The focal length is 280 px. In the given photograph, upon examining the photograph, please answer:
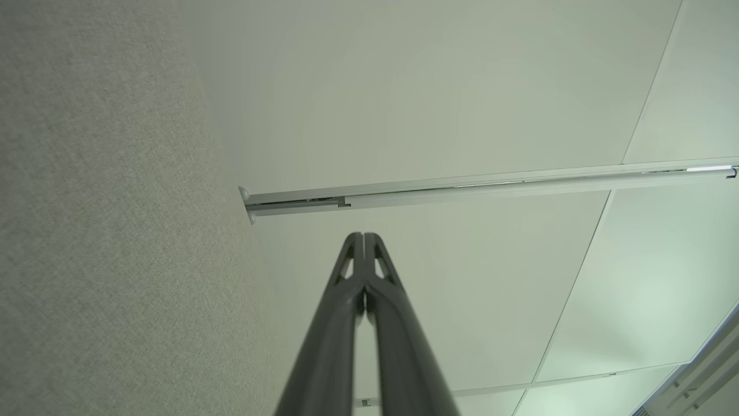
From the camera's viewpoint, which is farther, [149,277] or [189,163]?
[189,163]

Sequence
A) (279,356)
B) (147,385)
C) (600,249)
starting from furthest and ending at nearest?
(600,249)
(279,356)
(147,385)

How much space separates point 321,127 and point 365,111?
0.110 meters

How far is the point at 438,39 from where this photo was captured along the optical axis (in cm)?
58.6

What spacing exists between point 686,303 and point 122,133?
1.711m

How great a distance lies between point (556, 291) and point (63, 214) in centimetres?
120.2

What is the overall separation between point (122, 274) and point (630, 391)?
6.755 feet

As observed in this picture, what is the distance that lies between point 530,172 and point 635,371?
51.01 inches

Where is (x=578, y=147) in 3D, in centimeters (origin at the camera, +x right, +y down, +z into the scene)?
(54.1, -19.2, 72.7)

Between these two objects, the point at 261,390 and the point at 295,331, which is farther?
the point at 295,331

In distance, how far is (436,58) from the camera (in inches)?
23.83

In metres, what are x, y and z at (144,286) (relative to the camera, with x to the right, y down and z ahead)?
(-0.155, 0.045, 0.190)

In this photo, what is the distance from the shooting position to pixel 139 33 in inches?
8.58

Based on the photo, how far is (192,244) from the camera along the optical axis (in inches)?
10.03

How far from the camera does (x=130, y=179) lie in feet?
0.623

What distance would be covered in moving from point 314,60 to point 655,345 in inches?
68.37

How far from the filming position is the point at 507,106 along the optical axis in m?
0.665

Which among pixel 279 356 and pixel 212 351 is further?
pixel 279 356

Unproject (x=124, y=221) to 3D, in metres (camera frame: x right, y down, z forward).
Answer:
(-0.161, 0.000, 0.181)

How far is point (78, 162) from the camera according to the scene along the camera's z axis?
0.502ft

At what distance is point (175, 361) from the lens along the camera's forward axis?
0.211m

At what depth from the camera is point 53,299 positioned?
131 millimetres

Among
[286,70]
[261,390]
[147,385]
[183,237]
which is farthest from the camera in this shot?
[286,70]
